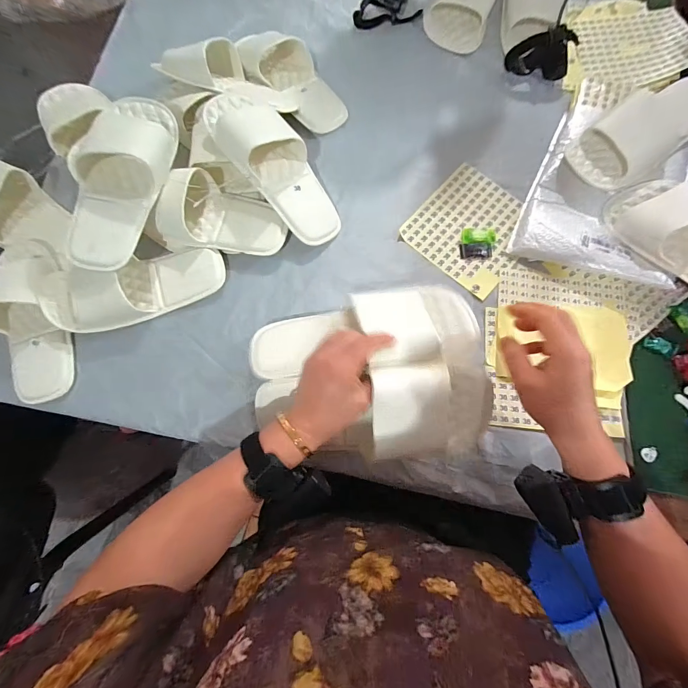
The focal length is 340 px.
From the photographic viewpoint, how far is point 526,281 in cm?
48.1

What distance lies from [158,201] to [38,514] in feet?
2.135

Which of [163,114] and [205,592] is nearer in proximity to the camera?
[205,592]

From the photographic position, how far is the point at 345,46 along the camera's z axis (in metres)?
0.578

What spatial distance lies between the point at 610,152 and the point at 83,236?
0.714 metres

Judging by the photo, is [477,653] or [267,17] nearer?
[477,653]

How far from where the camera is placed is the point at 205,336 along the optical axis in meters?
0.466

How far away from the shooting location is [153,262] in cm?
48.5

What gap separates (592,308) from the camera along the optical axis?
1.531 feet

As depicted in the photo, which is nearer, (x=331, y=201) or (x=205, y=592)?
(x=205, y=592)

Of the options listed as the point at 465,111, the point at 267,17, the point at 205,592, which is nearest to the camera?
the point at 205,592

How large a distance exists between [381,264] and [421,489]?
0.303 m

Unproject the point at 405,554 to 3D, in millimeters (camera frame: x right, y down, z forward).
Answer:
(54, 187, 302)

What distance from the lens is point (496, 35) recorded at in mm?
586

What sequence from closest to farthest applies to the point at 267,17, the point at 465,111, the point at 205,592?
1. the point at 205,592
2. the point at 465,111
3. the point at 267,17

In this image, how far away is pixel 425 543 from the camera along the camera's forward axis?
0.321 meters

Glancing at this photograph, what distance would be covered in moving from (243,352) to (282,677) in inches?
13.14

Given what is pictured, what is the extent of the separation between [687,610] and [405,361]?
0.297 meters

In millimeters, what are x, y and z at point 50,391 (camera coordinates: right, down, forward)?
(-393, 64, 457)

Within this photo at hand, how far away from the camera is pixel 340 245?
0.491m

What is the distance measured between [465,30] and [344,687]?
841 millimetres

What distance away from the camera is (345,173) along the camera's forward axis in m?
0.527

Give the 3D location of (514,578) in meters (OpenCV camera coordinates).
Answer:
(0.159, 0.219, 0.318)
